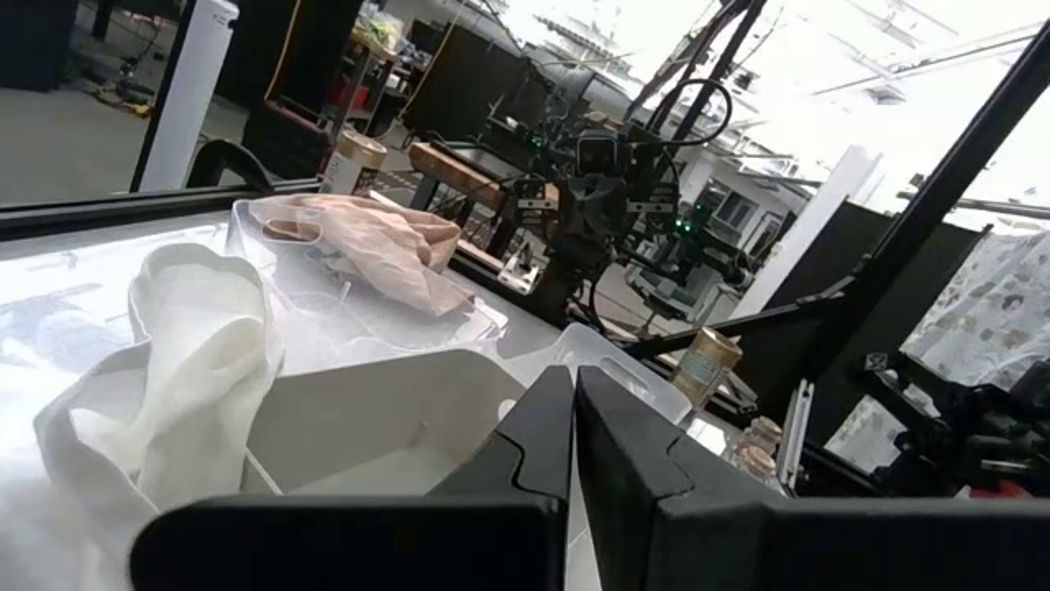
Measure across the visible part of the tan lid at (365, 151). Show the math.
Physical size ≈ 5.5 cm
Opposite edges: (340, 140), (383, 159)
Size in pixels = sqrt((383 - 340)^2 + (159 - 140)^2) = 47 px
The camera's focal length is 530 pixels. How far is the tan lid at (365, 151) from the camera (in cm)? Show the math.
Distance = focal length * physical size / size in pixels = 530 * 5.5 / 47 = 62.0 cm
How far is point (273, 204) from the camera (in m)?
0.58
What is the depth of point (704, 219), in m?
2.17
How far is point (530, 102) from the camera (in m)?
3.09
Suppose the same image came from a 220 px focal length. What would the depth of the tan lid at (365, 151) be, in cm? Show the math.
Distance = focal length * physical size / size in pixels = 220 * 5.5 / 47 = 25.7 cm
